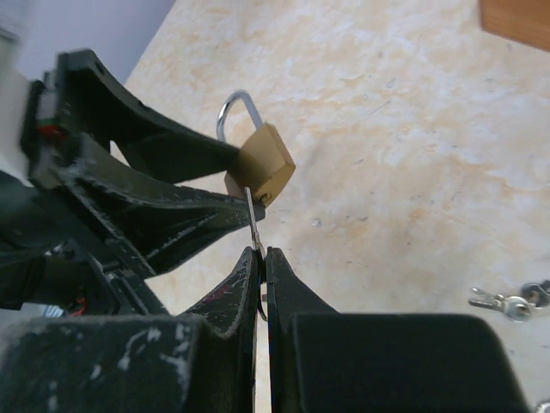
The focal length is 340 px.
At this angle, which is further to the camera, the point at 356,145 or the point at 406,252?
the point at 356,145

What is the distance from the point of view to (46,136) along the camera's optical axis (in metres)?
0.142

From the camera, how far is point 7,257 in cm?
18.0

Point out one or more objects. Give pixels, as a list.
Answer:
- thin silver key [251,219]

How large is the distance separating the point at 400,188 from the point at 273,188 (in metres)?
0.115

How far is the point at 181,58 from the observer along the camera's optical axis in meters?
0.534

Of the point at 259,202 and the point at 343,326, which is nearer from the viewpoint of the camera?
the point at 343,326

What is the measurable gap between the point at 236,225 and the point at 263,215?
0.019 meters

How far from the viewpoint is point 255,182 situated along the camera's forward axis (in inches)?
8.49

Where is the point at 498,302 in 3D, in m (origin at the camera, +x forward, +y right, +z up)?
(0.210, 0.141, -0.059)

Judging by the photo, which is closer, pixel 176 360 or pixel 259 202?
pixel 176 360

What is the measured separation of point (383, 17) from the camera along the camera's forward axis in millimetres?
338

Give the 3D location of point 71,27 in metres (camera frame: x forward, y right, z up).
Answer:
(0.585, -0.357, 0.320)

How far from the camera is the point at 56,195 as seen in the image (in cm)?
14.1

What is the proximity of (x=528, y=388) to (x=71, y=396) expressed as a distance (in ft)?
0.799

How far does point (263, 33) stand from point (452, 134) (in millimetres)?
292

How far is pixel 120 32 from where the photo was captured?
0.636 meters

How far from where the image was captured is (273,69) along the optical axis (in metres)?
0.403
